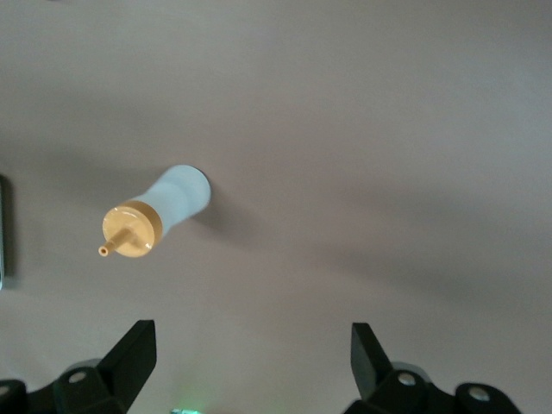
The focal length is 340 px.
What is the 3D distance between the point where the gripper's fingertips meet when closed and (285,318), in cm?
37.3

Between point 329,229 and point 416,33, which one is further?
point 329,229

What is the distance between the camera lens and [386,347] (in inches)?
20.33

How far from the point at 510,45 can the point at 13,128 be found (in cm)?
64.3

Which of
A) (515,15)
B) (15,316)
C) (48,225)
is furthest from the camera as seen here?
(15,316)

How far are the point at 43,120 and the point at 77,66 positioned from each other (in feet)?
0.305

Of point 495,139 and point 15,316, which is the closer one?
point 495,139

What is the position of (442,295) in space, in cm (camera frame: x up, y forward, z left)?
(-12.6, 47.8, -23.6)

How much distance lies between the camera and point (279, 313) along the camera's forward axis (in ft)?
1.697

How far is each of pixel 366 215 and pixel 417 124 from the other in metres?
0.131

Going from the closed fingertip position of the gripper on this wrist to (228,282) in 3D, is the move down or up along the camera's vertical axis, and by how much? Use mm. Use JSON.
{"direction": "down", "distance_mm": 53}

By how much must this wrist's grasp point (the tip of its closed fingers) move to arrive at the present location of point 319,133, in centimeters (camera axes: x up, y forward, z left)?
(15.5, 26.0, -6.3)

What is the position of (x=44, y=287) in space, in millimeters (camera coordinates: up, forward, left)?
(-132, 549, 388)

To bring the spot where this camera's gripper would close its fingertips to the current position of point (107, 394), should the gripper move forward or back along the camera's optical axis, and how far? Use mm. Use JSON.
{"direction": "back", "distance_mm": 64}

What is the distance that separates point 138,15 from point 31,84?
17.9 centimetres

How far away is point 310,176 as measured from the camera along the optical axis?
44.3 centimetres

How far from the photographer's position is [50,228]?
0.511 meters

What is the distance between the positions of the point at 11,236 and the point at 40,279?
82mm

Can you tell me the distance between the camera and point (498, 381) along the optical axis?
0.515 meters

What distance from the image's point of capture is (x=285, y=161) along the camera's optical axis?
0.440 metres

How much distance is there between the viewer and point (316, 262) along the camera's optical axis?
482 mm

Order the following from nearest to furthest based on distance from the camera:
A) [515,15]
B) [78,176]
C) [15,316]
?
[515,15] → [78,176] → [15,316]

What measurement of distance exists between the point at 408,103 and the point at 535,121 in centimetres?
15.0

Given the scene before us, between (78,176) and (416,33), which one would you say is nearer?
(416,33)

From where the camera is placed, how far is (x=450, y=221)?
44.2cm

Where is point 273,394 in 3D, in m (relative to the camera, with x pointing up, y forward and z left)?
(-0.321, 0.572, 0.007)

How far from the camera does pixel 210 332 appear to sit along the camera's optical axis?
543 mm
